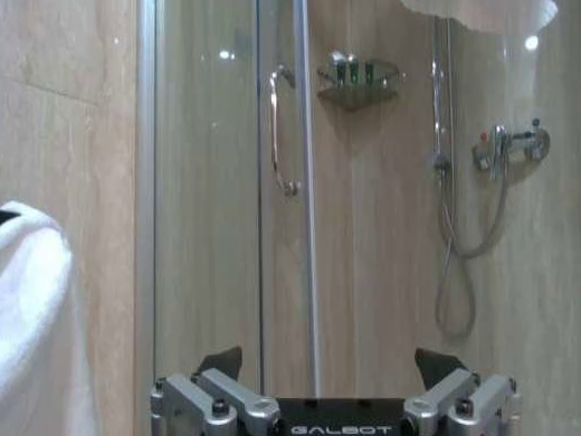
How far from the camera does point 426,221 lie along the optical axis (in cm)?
125.9

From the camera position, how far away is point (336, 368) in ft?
4.436

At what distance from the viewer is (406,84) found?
4.470 ft

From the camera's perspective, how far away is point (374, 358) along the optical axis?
4.404 feet

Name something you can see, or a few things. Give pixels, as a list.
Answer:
- towel (12,334)

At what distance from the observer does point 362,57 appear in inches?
59.20

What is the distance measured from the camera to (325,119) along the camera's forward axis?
1412mm

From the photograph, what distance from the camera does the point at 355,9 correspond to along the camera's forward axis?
5.074ft

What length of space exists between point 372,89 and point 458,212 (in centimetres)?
47.1

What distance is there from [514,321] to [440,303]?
22.5 cm

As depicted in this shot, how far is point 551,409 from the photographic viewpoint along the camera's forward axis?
37.92 inches

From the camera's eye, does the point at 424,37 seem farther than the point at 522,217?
Yes

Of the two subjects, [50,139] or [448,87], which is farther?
[448,87]

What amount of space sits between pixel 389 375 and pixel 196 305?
85.2 centimetres

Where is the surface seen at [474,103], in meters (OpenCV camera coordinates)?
(0.607, -0.285, 1.179)

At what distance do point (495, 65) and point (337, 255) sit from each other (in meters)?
0.718

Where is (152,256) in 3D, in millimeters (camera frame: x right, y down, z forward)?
(-304, 63, 826)

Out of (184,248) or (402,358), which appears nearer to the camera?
(184,248)
